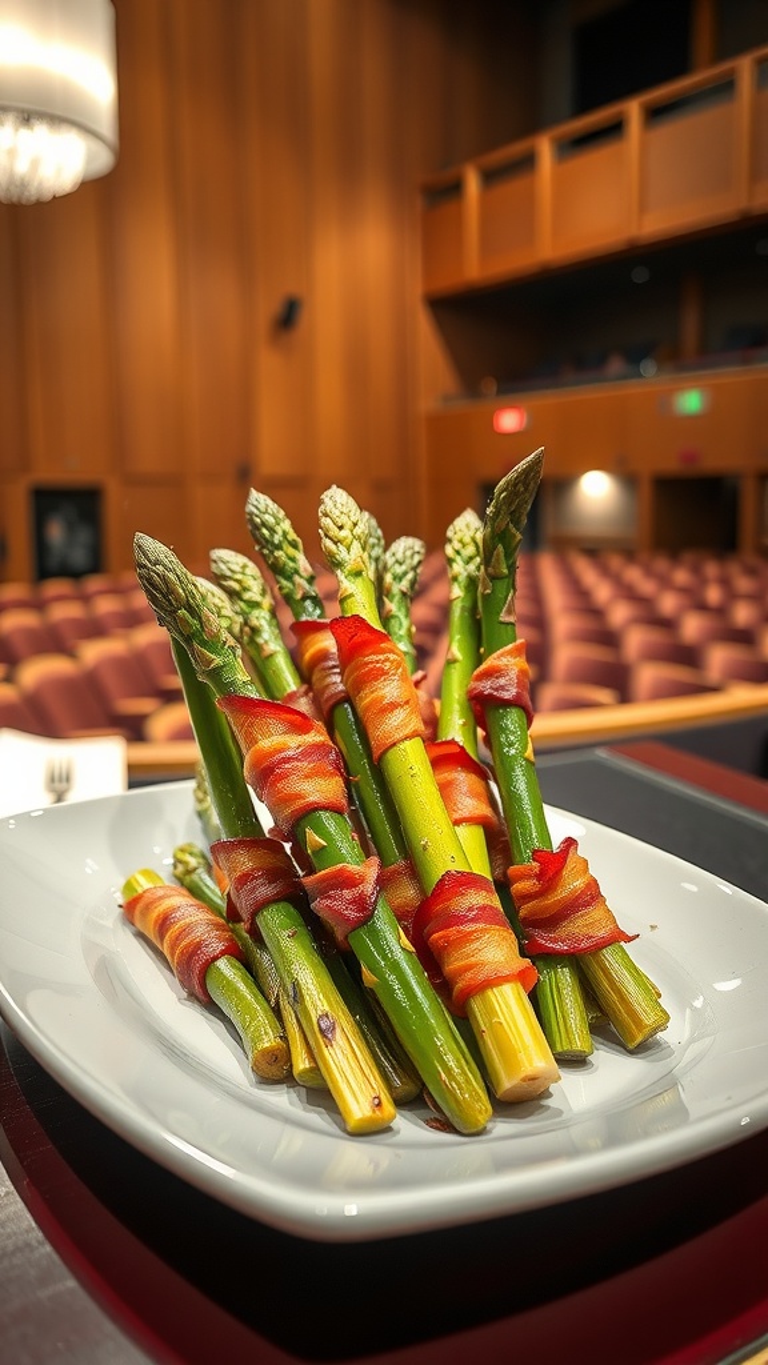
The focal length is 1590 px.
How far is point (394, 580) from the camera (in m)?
0.553
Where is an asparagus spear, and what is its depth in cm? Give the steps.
Pixel: (435, 831)
Edges: (324, 495), (526, 1096)
Apparent span = sqrt((526 - 324)^2 + (1096 - 495)^2) = 634 px
Physical span ≈ 18.1 cm
Depth = focal length * physical span / apparent span = 1590 * 18.1 / 634 = 45.4 cm
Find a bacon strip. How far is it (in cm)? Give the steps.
Pixel: (378, 684)
Edges: (348, 616), (400, 740)
Apparent span = sqrt((400 - 348)^2 + (740 - 616)^2) = 134 px
Physical span ≈ 4.0 cm
Depth = focal length * physical span / apparent span = 1590 * 4.0 / 134 = 47.5 cm
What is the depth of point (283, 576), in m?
0.530
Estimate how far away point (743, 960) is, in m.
0.476
